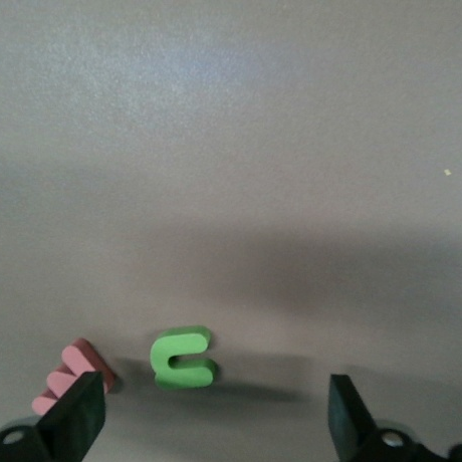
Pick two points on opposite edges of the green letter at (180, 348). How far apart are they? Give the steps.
Actual span: about 2.4 cm
Edge pixels: (178, 327), (186, 387)
Span in pixels = sqrt((186 - 178)^2 + (387 - 327)^2) = 61 px
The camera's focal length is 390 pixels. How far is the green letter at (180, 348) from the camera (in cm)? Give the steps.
Depth = focal length * actual span / span in pixels = 390 * 2.4 / 61 = 15.3 cm
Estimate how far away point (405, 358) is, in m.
0.16
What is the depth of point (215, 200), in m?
0.15
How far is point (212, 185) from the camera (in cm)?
15.0
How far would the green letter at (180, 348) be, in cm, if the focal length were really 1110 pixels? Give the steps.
Depth = focal length * actual span / span in pixels = 1110 * 2.4 / 61 = 43.7 cm
